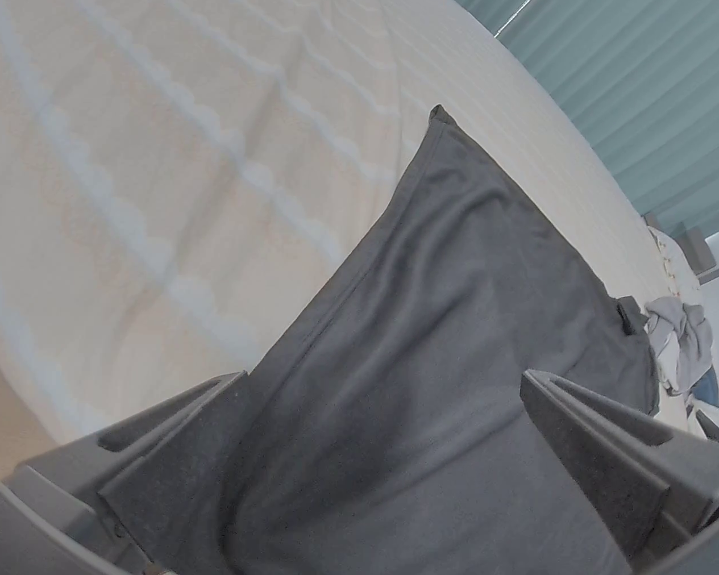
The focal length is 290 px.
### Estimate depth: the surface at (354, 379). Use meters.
0.156 m.

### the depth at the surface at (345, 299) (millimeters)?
It's 169 mm away.

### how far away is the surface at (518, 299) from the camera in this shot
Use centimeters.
I'd say 24.8 cm.

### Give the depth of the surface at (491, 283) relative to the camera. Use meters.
Roughly 0.236 m from the viewpoint.

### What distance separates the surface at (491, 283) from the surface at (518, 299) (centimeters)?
roughly 3.9 cm

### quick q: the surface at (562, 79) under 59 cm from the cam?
No

